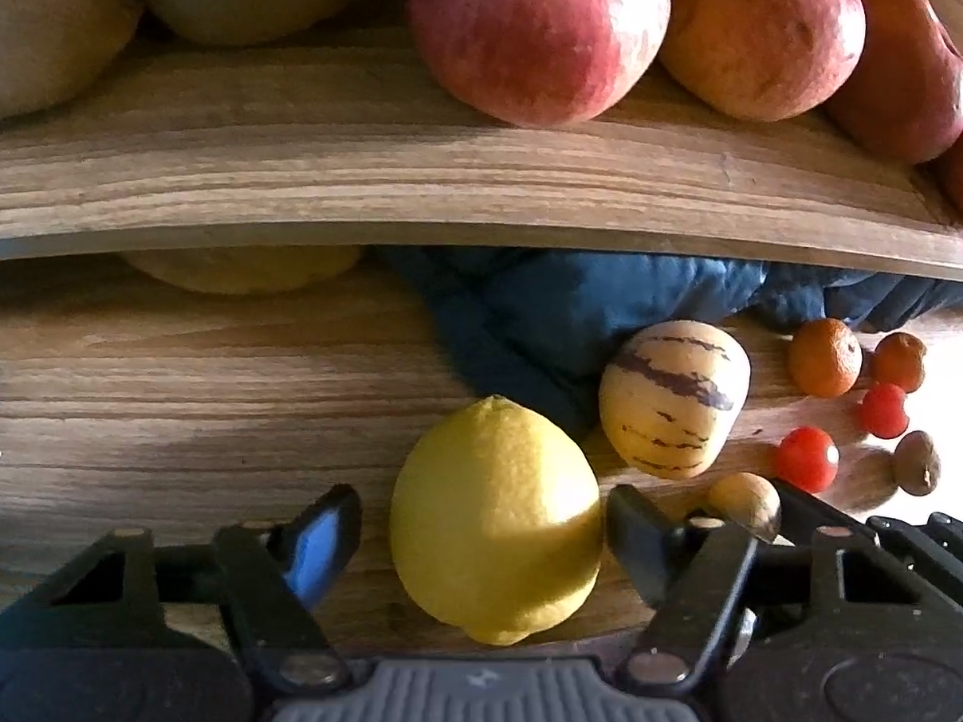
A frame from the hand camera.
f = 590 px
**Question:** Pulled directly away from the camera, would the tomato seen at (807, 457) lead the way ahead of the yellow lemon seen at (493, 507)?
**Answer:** Yes

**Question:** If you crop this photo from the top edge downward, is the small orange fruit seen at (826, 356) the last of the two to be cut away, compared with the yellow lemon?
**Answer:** No

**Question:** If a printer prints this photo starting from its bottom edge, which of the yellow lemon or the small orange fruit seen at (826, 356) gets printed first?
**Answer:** The yellow lemon

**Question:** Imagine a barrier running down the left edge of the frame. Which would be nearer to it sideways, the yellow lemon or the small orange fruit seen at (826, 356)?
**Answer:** The yellow lemon

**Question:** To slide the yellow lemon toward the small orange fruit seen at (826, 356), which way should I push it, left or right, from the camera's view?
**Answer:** Right

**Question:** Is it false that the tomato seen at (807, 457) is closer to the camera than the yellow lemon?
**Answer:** Yes

